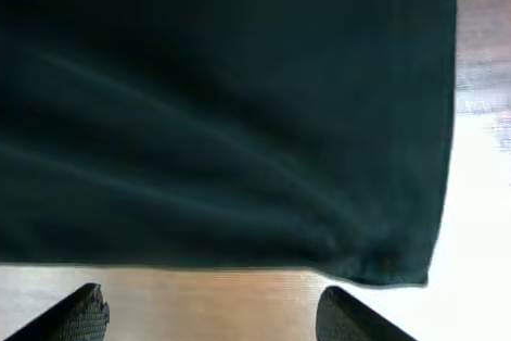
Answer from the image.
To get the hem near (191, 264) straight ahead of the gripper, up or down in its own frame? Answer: Down
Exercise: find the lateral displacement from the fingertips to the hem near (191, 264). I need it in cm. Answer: Left: 1.1 cm
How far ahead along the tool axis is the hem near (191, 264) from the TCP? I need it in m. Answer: Approx. 0.084 m
